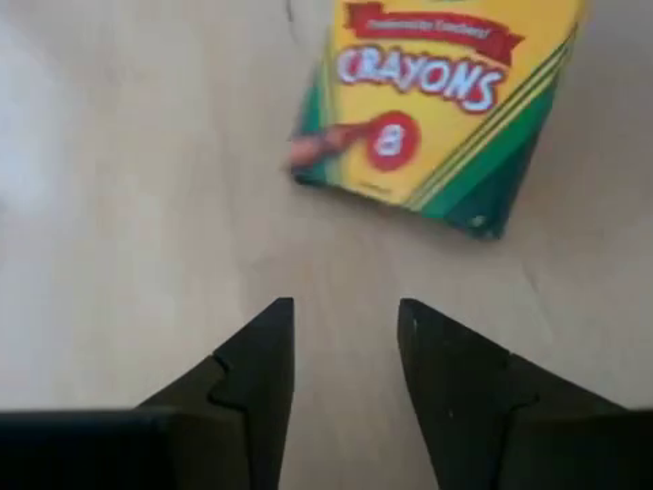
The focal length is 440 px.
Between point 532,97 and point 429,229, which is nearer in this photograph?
point 532,97

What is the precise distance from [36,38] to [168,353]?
19.8 cm

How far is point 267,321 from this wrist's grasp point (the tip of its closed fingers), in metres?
0.029

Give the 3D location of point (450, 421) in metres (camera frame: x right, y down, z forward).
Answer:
(0.022, 0.031, 0.079)

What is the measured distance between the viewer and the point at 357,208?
142 mm

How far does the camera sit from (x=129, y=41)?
8.18 inches

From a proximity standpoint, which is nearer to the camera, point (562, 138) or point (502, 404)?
point (502, 404)

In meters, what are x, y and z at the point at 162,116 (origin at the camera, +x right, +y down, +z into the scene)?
(-0.068, -0.053, 0.179)

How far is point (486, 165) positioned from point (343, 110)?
0.148 feet

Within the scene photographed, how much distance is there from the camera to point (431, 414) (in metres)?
0.087

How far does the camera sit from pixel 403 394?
0.376 feet

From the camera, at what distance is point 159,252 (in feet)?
0.485

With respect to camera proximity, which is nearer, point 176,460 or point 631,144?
point 176,460

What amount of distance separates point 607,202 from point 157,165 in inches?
5.98

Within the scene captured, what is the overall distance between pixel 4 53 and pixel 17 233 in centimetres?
12.3

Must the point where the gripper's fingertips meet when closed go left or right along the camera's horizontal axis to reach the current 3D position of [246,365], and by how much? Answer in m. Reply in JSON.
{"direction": "left", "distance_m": 0.019}

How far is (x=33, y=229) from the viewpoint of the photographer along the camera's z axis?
162 mm

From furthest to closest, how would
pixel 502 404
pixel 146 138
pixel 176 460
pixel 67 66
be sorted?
pixel 67 66 > pixel 146 138 > pixel 502 404 > pixel 176 460

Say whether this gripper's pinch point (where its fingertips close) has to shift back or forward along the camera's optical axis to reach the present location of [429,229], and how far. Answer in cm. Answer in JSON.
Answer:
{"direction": "forward", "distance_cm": 2.6}

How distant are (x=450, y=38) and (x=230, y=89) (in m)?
0.095

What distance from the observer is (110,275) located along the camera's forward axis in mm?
146

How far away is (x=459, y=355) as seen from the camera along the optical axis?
76mm

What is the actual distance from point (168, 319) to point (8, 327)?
0.190 feet

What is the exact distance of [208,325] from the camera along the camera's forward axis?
0.132 meters

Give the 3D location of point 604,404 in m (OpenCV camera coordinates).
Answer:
(0.039, 0.022, 0.062)

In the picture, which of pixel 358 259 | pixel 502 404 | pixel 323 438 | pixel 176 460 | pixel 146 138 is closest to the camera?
pixel 176 460

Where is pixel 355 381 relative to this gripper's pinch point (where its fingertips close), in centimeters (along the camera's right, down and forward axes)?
(0.1, 1.8, 0.9)
